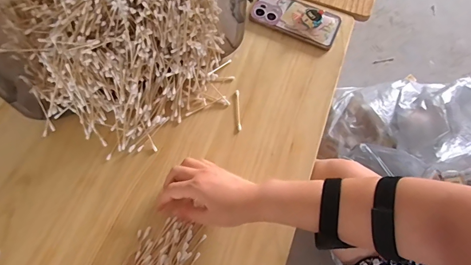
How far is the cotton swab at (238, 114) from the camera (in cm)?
58.5
